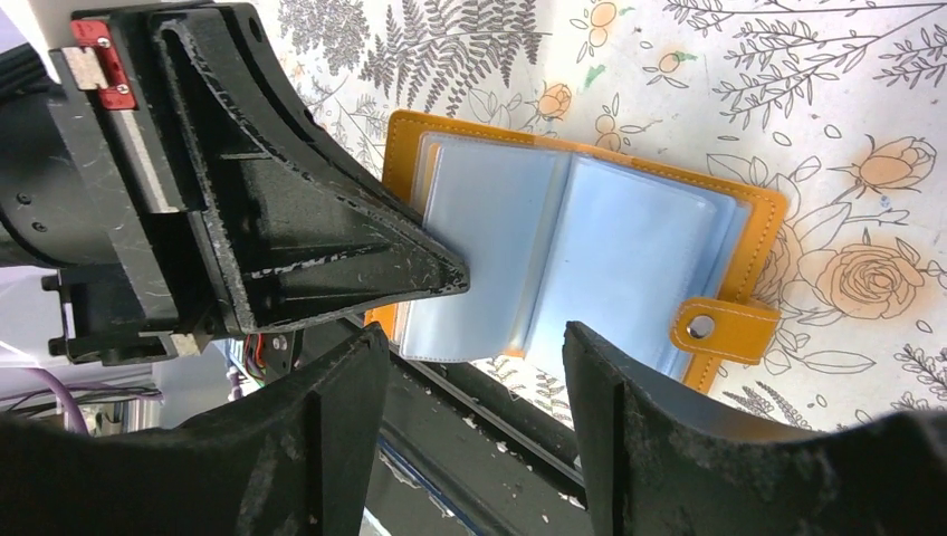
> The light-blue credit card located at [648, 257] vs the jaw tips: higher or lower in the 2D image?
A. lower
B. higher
B. higher
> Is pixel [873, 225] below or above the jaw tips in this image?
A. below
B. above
B. above
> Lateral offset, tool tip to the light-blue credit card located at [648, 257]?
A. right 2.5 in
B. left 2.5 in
A. right 2.5 in
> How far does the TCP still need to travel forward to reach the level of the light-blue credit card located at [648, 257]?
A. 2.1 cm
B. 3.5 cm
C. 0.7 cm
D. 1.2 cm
B. 3.5 cm
